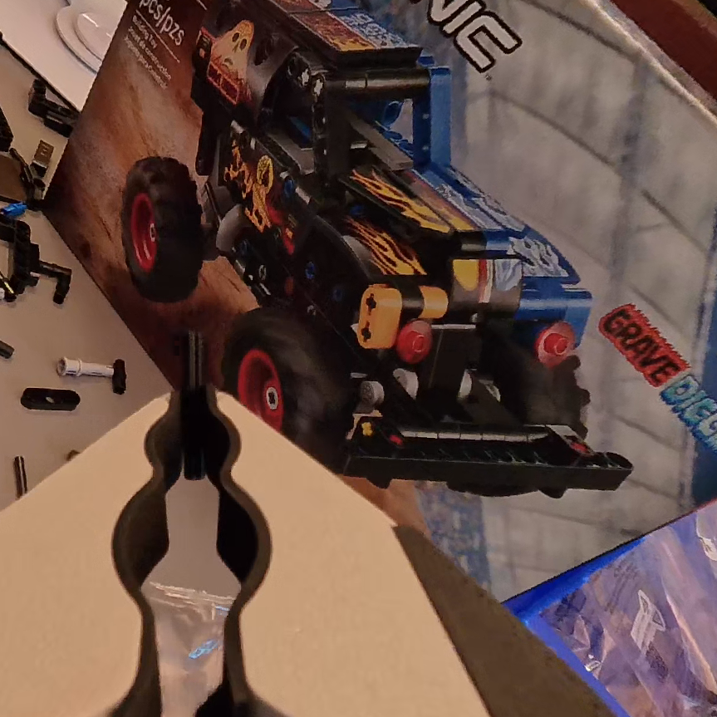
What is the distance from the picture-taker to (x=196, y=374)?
134 mm

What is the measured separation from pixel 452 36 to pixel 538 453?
12.4cm

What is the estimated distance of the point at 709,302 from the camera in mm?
201

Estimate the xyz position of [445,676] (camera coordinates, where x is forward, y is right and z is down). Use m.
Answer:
(0.073, 0.009, 0.035)

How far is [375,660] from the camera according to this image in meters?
0.073

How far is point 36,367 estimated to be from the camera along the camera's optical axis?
249 mm

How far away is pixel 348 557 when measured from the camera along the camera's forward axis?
0.290 ft

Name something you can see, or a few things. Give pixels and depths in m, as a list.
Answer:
- box [476, 149]: 0.220 m
- black pin [193, 416]: 0.129 m

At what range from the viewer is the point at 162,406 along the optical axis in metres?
0.117

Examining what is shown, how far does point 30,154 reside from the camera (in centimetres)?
33.7

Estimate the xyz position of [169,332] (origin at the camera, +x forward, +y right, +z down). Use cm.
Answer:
(28.8, -8.4, -1.1)

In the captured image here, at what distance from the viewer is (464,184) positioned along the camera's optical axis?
22.3 centimetres
